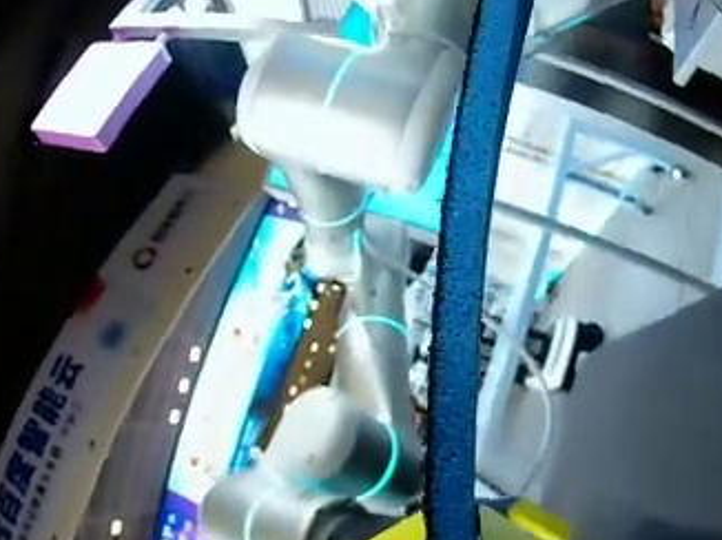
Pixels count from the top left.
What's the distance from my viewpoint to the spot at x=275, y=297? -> The depth is 256 inches.
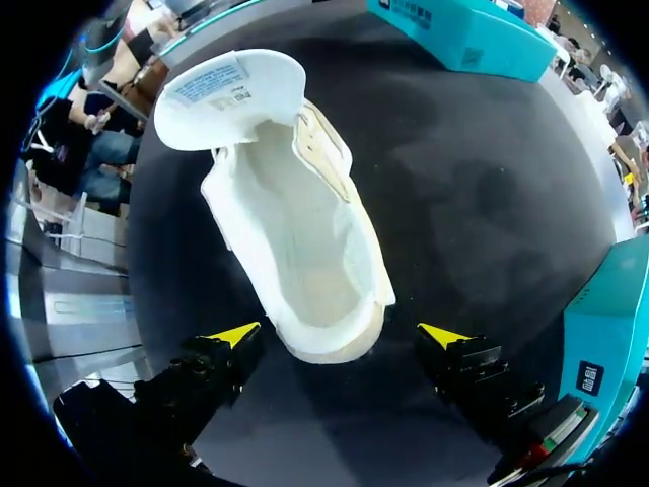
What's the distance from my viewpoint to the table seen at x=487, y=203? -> The depth is 8 inches.
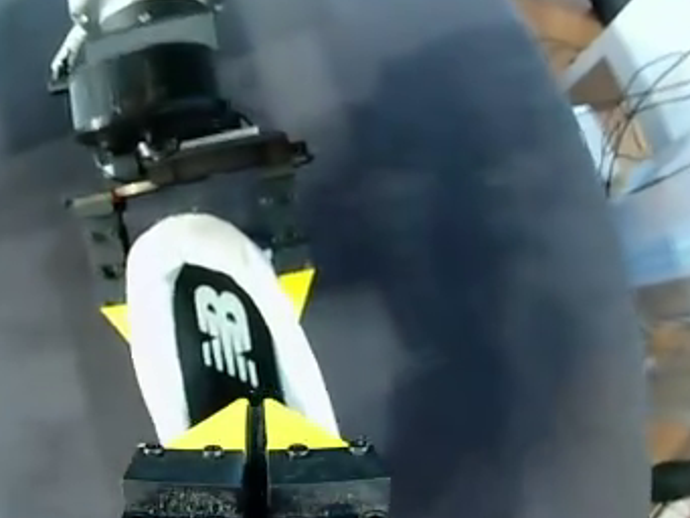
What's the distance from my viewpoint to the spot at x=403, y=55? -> The depth is 13 inches.
